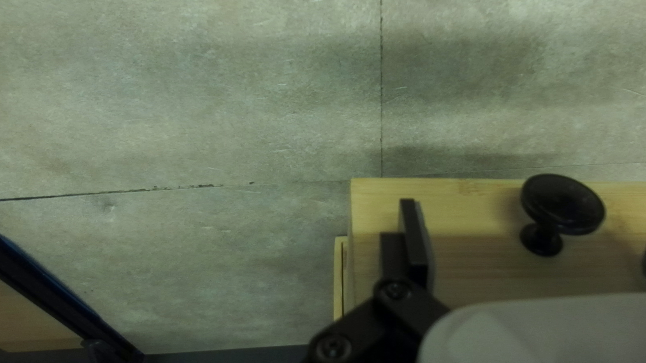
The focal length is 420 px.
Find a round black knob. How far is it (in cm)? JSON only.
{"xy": [565, 208], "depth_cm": 15.2}
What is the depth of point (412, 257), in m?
0.113
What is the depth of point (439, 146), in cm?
28.3
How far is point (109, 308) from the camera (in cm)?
43.6
